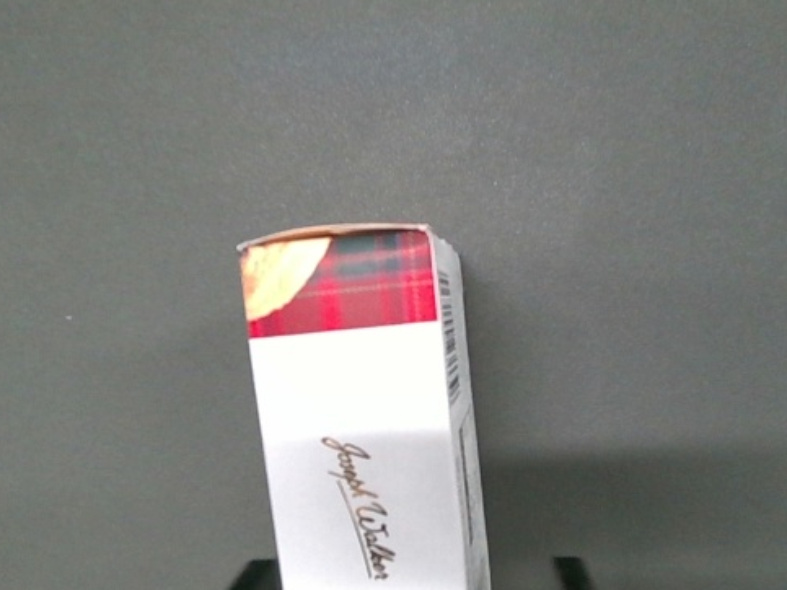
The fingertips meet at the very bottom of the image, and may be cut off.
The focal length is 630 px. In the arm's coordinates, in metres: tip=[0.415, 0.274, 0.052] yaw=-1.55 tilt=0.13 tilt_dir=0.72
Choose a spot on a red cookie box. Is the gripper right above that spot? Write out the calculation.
Red cookie box: pixel (362, 462)
Spot straight below the gripper: (409, 572)
Error right in the image ~ -0.003 m
Error up in the image ~ 0.036 m
Image right, in the arm's axes = (cos(yaw), sin(yaw)) = (cos(-1.55), sin(-1.55)) = (0.021, -1.000)
Image up, in the arm's axes = (-sin(yaw), cos(yaw)) = (1.000, 0.021)
Move = error right * image right + error up * image up = -0.003 * (0.021, -1.000) + 0.036 * (1.000, 0.021) = (0.036, 0.004) m
Target = tip + move = (0.415, 0.274) + (0.036, 0.004) = (0.451, 0.278) m
Distance to move = sqrt(0.036**2 + 0.004**2) = 0.036 m
Lined up (within 0.02 m)? 0.036 >= 0.02, so no
